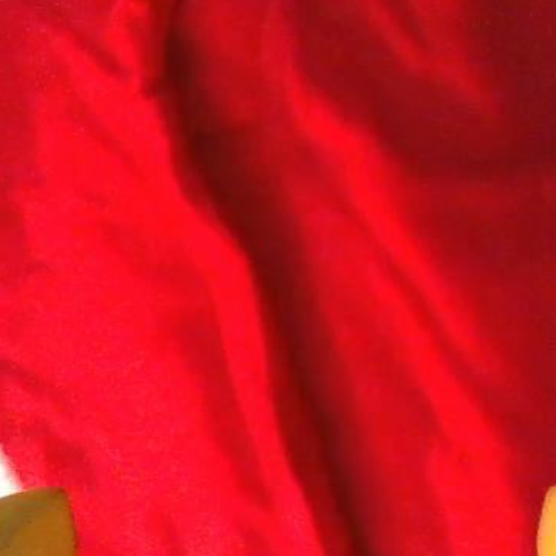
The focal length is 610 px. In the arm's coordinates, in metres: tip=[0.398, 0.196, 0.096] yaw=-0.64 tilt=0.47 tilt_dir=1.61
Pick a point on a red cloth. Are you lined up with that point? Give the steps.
Red cloth: at (291, 222)
Going straight down, the gripper lands at: (385, 399)
Offset right in the image ~ -0.023 m
Offset up in the image ~ 0.046 m
Image right, in the arm's axes = (cos(yaw), sin(yaw)) = (cos(-0.64), sin(-0.64)) = (0.802, -0.597)
Image up, in the arm's axes = (-sin(yaw), cos(yaw)) = (0.597, 0.802)
Move = offset right * image right + offset up * image up = -0.023 * (0.802, -0.597) + 0.046 * (0.597, 0.802) = (0.009, 0.051) m
Target = tip + move = (0.398, 0.196) + (0.009, 0.051) = (0.407, 0.247) m
Distance to move = sqrt(0.009**2 + 0.051**2) = 0.052 m
Lined up (within 0.02 m)? 0.052 >= 0.02, so no
